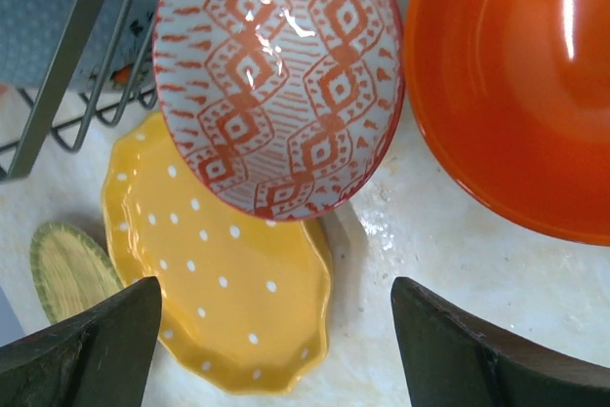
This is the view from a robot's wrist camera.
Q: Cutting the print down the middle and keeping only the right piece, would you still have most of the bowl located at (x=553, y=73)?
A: yes
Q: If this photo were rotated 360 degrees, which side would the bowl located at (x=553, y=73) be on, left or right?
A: right
